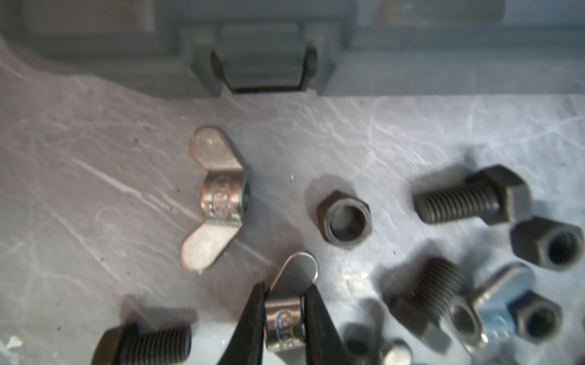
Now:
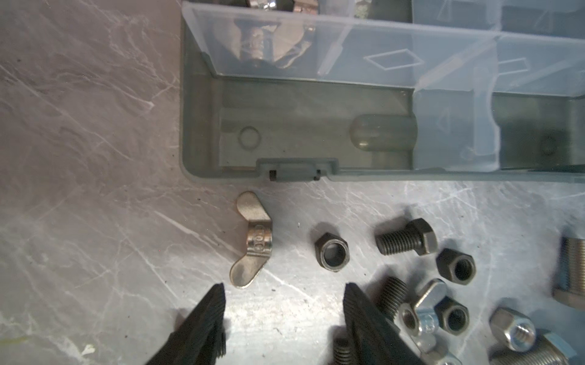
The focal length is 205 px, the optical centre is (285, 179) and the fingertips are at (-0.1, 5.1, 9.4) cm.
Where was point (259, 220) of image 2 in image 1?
[224, 169]
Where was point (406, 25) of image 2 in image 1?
out of view
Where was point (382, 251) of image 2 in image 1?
[427, 218]
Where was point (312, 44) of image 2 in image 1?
out of view
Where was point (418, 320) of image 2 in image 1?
[480, 324]
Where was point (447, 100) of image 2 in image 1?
out of view
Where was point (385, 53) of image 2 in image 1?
out of view
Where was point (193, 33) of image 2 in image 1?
out of view
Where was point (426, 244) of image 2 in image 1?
[511, 206]
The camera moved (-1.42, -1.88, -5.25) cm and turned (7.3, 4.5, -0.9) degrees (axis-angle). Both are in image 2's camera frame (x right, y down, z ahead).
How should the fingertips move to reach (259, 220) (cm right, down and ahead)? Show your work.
Match in image 1: (224, 169)
Lens distortion: small
Corrected for the turn = (224, 169) rotated by (-7.3, -4.5, 0.9) degrees = (206, 194)
Shift in x = 206 − 259 = -53 px
Pixels from centre = 206 − 285 = -79 px
Depth = (focal length × move right − pixels from centre × move ahead) ÷ shift = (205 × (-1.42) − (-79) × (-5.25)) ÷ (-53) = (-291.1 − 414.75) ÷ (-53) = -705.85 ÷ (-53) = 13.3 cm
Right of the camera ≈ -1.7 cm
Down from the camera ≈ 2.5 cm
Offset = (right, down, depth) − fingertips = (-1.7, 2.5, 13.3) − (-0.1, 5.1, 9.4) = (-1.6, -2.6, 3.9) cm
Between the fingers? no
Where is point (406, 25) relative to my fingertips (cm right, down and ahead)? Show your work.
Match in image 1: out of view, so can't triangulate
Depth ≈ 9.2 cm
Right of the camera ≈ 5.5 cm
Down from the camera ≈ -6.5 cm
Offset = (right, down, depth) − fingertips = (5.5, -6.5, 9.2) − (-0.1, 5.1, 9.4) = (5.6, -11.6, -0.2) cm
Between the fingers? no
